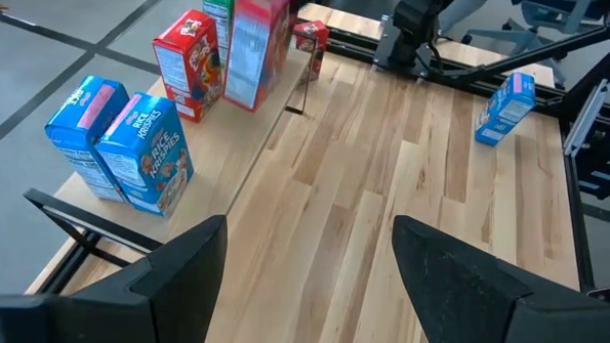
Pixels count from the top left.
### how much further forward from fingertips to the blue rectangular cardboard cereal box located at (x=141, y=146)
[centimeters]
18.4 centimeters forward.

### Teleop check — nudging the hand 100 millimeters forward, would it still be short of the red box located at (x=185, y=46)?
yes

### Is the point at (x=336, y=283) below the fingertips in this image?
Yes.

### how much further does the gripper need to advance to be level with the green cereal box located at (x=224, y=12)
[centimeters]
39.7 centimeters in the pointing direction.

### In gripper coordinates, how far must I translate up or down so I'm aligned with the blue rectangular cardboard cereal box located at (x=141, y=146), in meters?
The gripper should go 0.022 meters down.

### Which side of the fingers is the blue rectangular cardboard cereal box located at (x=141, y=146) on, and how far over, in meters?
Estimate: 0.135 meters left.

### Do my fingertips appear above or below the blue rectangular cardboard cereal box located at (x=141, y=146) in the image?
In the image, the fingertips are below the blue rectangular cardboard cereal box located at (x=141, y=146).

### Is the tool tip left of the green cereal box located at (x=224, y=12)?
no

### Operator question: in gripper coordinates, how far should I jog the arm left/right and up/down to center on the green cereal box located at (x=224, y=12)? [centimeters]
You'd move 9.3 centimeters left and 10.8 centimeters up.

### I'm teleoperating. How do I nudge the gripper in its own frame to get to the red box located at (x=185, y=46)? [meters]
Shift 0.121 meters left, 0.063 meters up and 0.295 meters forward.

